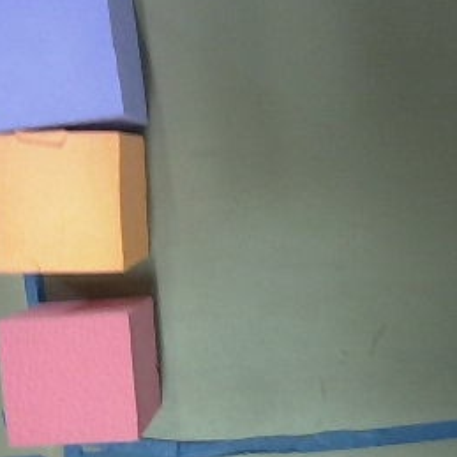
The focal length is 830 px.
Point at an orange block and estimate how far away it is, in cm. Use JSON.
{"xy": [62, 191], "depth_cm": 34.7}
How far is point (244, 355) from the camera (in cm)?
42.0
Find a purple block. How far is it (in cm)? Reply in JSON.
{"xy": [55, 36], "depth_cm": 33.3}
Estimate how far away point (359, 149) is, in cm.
39.9
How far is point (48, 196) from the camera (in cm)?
34.8
